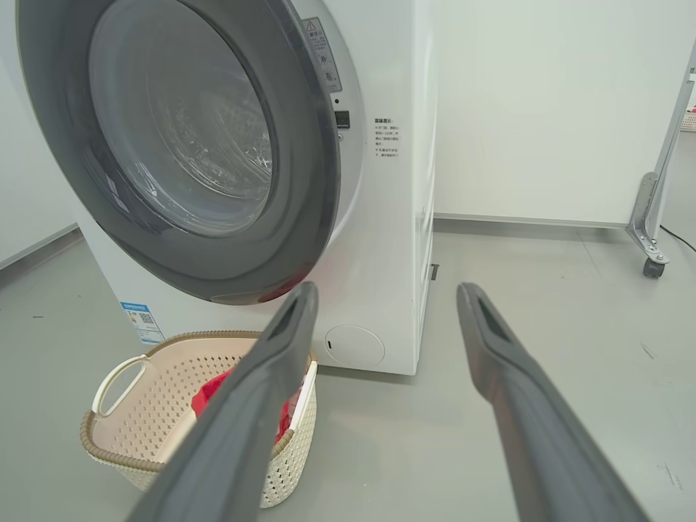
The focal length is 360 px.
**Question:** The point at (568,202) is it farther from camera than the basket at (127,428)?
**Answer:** Yes.

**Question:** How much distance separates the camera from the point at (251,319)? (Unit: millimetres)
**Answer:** 648mm.

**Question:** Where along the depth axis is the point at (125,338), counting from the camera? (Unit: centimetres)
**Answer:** 85.2cm.

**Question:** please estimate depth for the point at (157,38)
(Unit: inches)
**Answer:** 18.2in.

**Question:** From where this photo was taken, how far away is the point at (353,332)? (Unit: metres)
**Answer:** 0.611m.

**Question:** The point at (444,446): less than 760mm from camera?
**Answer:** Yes.

